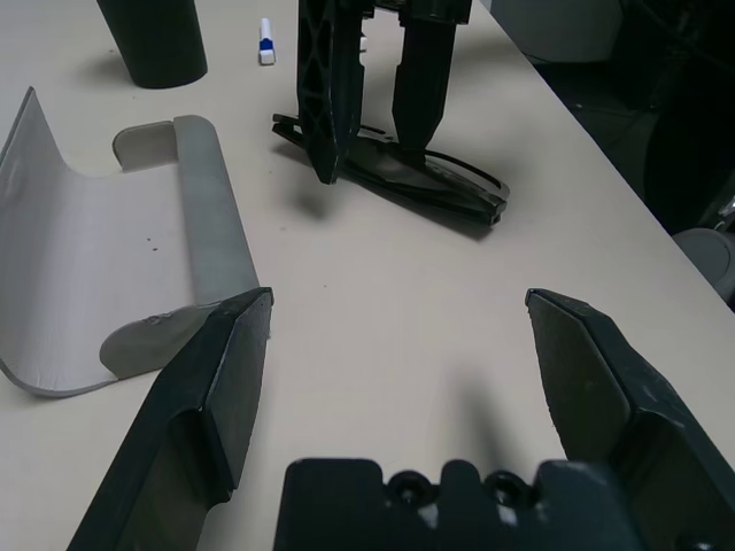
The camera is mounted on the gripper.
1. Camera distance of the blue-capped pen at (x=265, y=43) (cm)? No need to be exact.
39 cm.
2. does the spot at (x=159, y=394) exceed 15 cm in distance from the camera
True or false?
False.
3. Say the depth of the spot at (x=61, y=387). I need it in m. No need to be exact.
0.16 m.
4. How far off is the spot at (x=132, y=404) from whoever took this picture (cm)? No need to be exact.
15 cm.
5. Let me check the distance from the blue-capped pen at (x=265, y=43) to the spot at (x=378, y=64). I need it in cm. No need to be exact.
10 cm.
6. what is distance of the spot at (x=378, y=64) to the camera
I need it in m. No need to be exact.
0.37 m.
